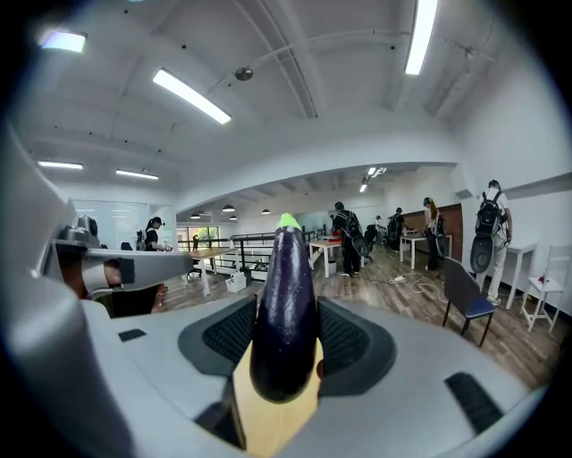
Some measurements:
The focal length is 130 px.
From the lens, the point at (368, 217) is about 17 feet away.
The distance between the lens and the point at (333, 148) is 7 feet.
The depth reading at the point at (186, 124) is 7 feet.
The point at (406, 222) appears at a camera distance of 13 feet.
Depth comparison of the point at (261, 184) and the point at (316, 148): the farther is the point at (261, 184).
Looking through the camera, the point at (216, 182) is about 11 feet away.
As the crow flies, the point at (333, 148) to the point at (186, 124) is 10 feet.
